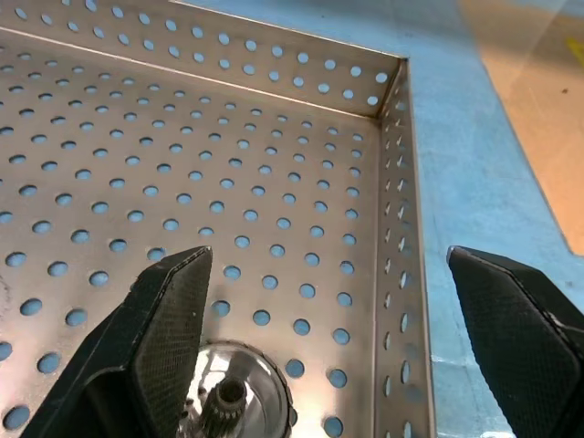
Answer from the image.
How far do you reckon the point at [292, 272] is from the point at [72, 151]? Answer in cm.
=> about 11.3 cm
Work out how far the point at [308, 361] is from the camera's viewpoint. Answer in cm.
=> about 12.6 cm
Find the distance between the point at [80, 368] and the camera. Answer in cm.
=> about 5.7 cm
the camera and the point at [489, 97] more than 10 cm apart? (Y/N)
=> Y
